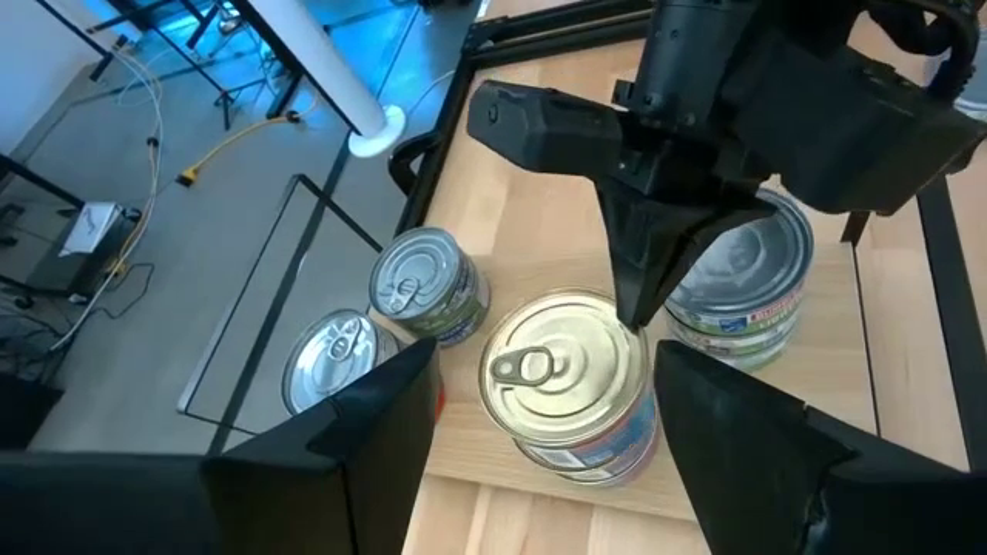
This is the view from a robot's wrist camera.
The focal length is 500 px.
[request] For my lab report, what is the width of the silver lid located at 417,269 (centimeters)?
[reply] ~8.4 cm
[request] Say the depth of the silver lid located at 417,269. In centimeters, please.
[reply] ~41.0 cm
